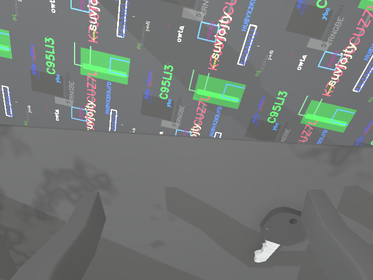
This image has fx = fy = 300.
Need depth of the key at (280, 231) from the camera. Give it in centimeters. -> 15.4 cm
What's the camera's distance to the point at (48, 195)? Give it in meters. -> 0.156 m
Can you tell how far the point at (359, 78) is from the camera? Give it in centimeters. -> 79.9 cm
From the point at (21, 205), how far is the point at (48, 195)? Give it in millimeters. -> 19 mm
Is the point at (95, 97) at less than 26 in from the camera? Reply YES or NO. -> NO
